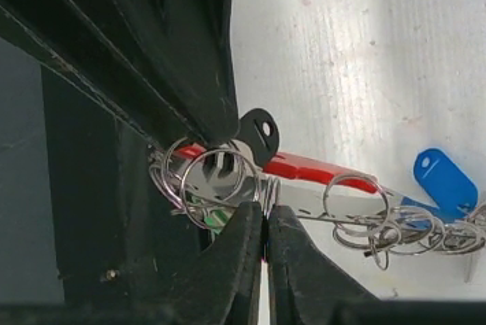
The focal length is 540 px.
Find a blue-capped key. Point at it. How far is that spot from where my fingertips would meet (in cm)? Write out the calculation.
Where the fingertips would meet: at (264, 218), depth ≈ 14.9 cm
Blue-capped key: at (437, 173), depth ≈ 30.2 cm
Forward = object depth − fingertip depth = 30.2 − 14.9 = 15.3 cm
Right of the fingertips ≈ 9.4 cm
Down from the fingertips ≈ -0.6 cm
Distance = √(forward² + right² + down²) = √(15.3² + 9.4² + (-0.6)²) = 18.0 cm
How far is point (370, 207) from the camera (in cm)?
21.3
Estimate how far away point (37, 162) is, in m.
0.430
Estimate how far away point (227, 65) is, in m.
0.149
